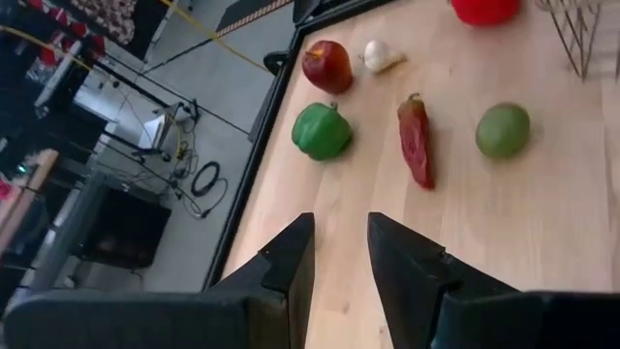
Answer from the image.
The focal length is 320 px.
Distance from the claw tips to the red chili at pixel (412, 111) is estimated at 13.2 in.
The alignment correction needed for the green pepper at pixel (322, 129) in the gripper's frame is 0.1 in right and 1.3 in down.
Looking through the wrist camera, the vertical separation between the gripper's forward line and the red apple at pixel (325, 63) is 2.2 in up.
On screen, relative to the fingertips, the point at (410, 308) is lower.
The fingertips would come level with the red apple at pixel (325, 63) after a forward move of 17.0 in.
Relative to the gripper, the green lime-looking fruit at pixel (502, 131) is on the right.
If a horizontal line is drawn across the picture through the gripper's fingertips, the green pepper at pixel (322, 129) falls above it.
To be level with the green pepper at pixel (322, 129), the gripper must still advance 13.8 in.
